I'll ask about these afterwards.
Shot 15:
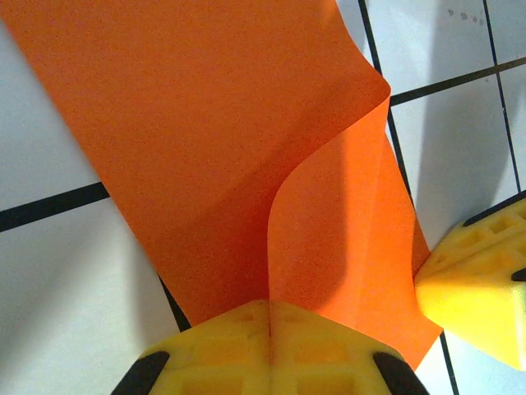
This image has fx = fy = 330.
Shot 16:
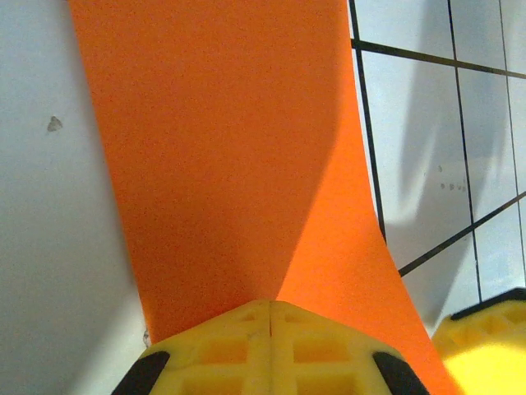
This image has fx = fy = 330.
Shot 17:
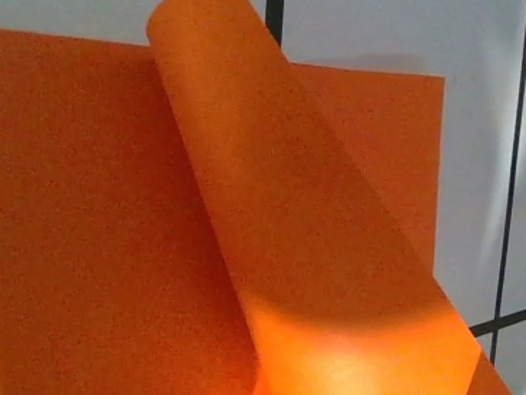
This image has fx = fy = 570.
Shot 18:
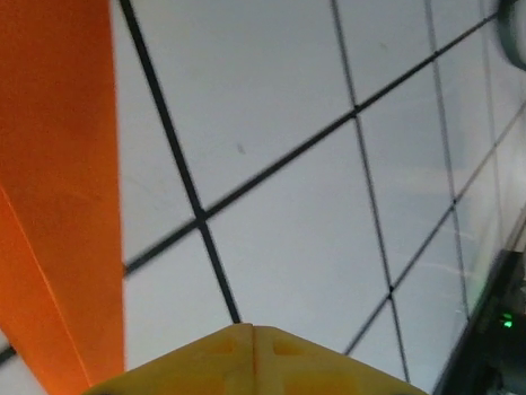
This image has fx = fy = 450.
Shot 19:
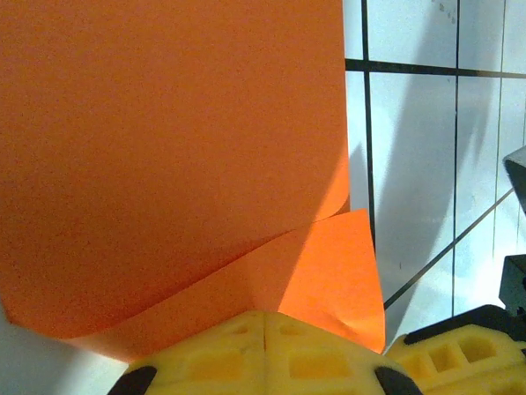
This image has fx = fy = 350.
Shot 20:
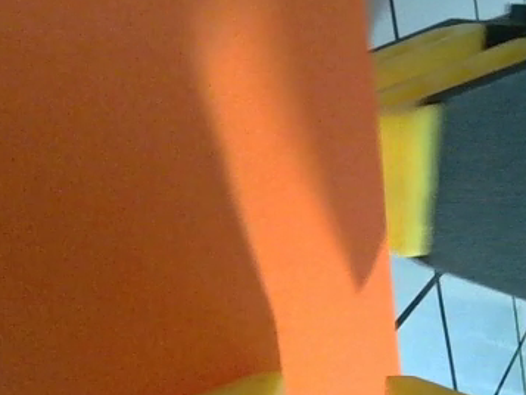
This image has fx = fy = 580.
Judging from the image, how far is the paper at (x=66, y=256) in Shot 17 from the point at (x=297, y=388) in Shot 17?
approx. 3.8cm
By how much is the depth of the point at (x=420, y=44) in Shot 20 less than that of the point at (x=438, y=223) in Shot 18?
12.9cm
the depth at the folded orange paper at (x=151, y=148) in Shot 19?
approx. 6.9cm
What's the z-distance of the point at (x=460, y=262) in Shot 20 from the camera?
approx. 12.3cm
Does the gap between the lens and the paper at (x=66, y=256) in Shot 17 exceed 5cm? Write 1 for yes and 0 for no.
1
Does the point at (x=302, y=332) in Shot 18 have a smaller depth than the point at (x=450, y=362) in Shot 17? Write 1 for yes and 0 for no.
0
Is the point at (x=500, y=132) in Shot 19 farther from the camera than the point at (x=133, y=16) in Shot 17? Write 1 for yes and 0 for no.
1
